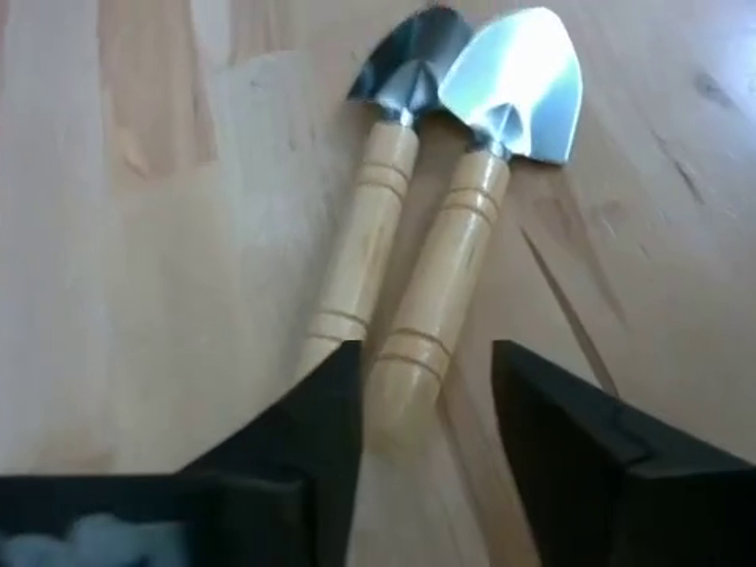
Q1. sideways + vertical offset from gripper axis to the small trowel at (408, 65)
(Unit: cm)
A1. left 0.4 cm, up 6.3 cm

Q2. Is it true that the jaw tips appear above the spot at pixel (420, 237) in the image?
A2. no

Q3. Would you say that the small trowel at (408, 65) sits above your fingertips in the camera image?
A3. yes

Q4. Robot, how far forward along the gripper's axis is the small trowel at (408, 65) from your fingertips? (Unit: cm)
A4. 8.6 cm

